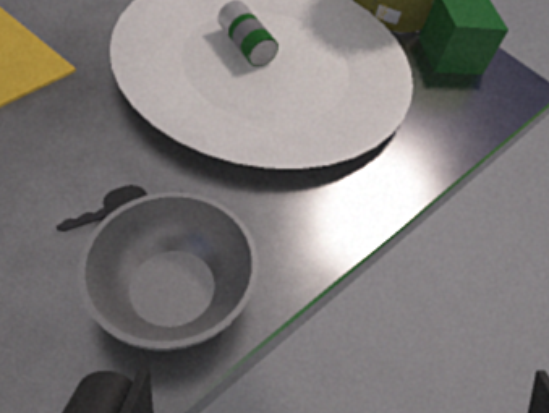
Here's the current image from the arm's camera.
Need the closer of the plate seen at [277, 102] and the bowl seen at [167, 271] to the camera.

The bowl.

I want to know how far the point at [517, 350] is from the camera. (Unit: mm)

~1042 mm.

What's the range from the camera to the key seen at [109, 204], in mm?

~302 mm.

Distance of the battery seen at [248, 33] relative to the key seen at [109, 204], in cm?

~16.2 cm.

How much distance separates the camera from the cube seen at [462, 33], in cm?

~38.8 cm.

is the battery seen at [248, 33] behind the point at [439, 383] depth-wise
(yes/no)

No.

